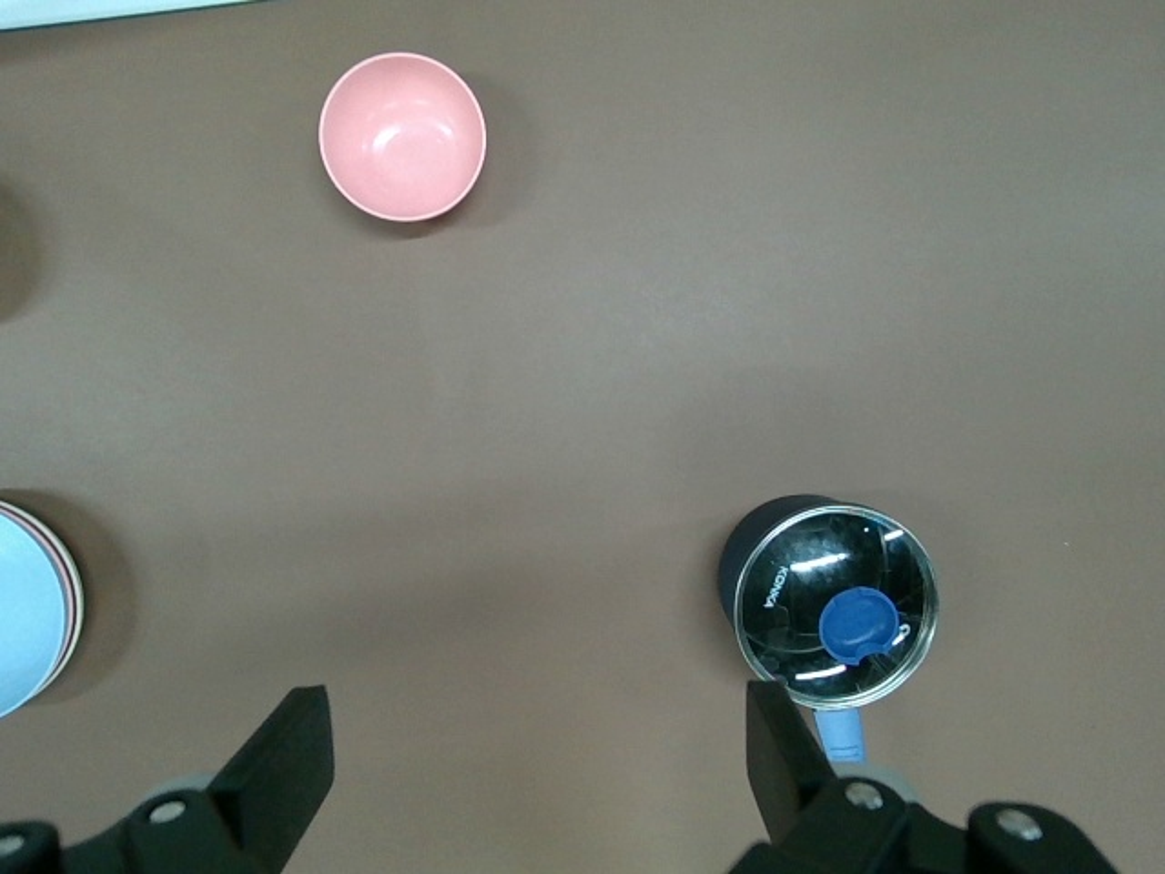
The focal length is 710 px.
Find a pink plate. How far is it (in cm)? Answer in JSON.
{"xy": [403, 122], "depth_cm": 59.5}
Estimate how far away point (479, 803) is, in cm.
67.2
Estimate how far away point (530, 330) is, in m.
0.637
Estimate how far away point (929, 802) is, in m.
0.682
